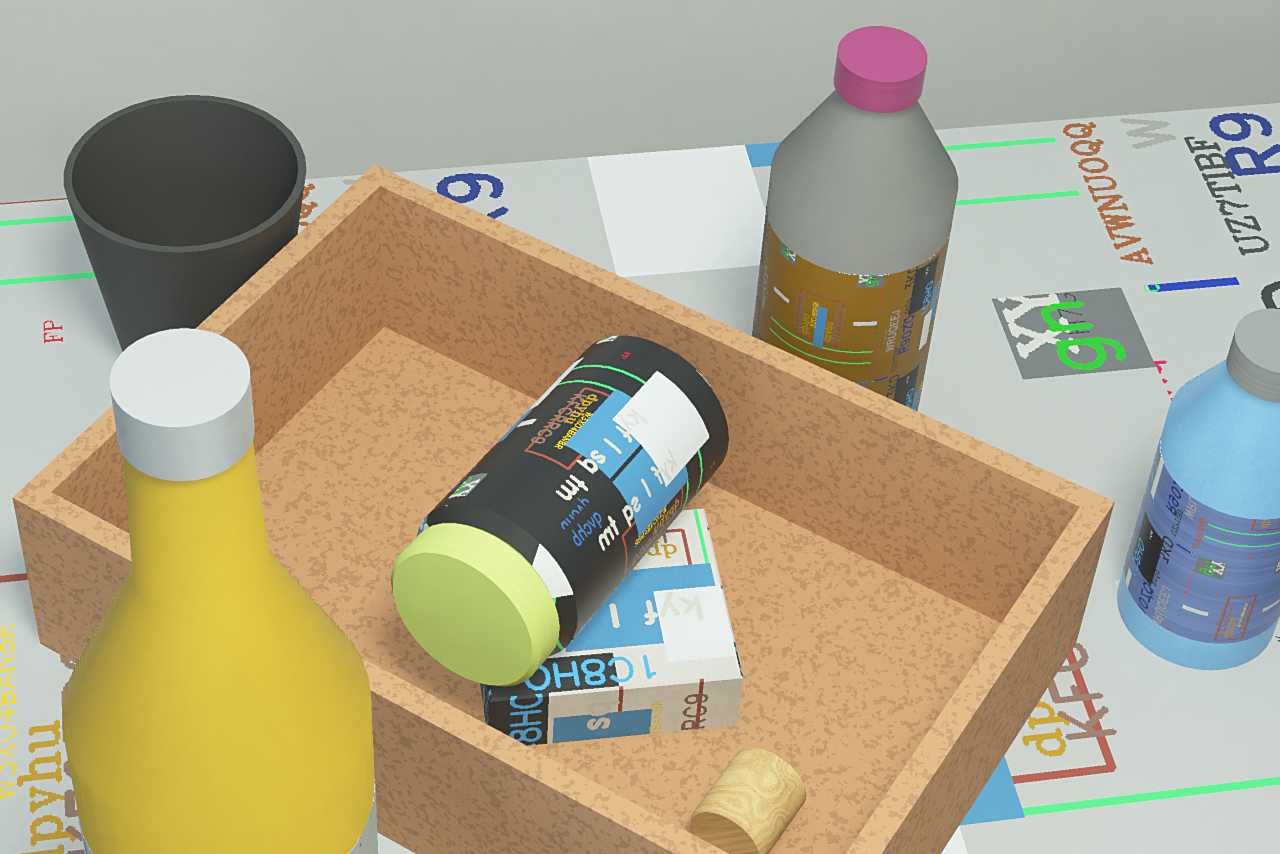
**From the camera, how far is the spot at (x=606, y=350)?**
87.7 centimetres

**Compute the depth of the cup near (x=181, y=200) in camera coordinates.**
97.8 centimetres

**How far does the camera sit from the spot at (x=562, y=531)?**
81.5 centimetres

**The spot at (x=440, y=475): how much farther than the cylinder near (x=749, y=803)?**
12.7 centimetres

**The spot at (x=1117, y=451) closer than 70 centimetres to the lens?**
No

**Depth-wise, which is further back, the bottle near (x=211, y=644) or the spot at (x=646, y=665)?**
The spot at (x=646, y=665)

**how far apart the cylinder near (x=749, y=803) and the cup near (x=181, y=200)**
33.6 centimetres

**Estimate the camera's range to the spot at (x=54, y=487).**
83.3 centimetres

